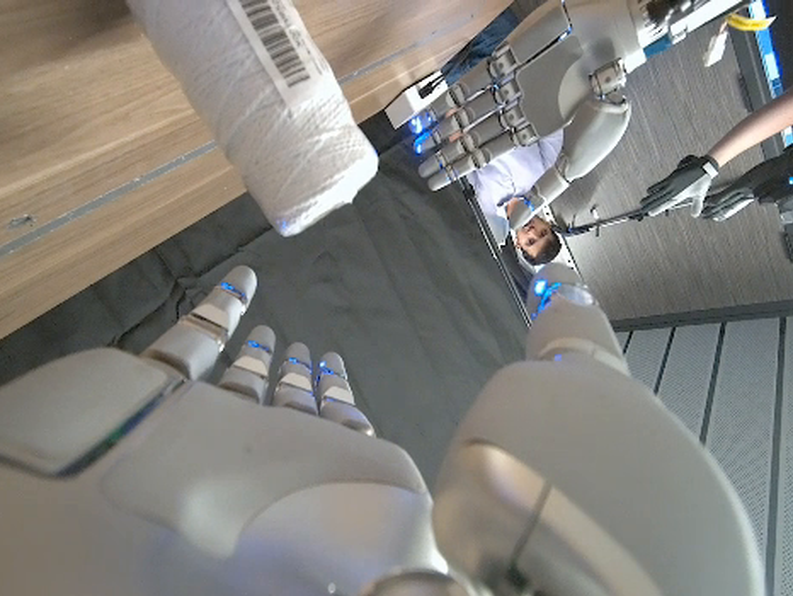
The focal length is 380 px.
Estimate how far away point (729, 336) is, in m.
1.643
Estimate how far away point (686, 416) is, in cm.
151.6
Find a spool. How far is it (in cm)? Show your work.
Pixel: (256, 99)
Edge pixels: (204, 121), (319, 51)
Apparent size = √((319 - 204)² + (121 - 51)²) = 135 px
Physical size ≈ 4.6 cm
Depth = focal length × physical size / apparent size = 380 × 4.6 / 135 = 12.9 cm
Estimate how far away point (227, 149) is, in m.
0.136
